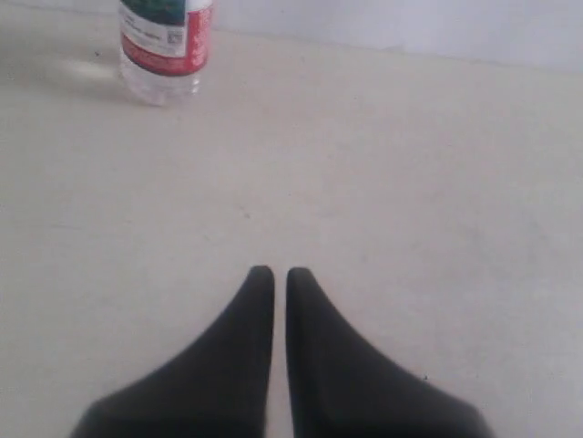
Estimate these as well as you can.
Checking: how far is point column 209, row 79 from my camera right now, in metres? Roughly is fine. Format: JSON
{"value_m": 0.38}
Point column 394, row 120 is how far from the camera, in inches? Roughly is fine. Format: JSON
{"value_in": 16}
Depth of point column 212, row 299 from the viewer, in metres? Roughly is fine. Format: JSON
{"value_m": 0.28}
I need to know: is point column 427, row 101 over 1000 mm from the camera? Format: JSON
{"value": false}
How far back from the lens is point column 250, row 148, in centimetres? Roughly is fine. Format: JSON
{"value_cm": 35}
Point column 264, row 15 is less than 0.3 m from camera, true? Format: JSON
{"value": false}
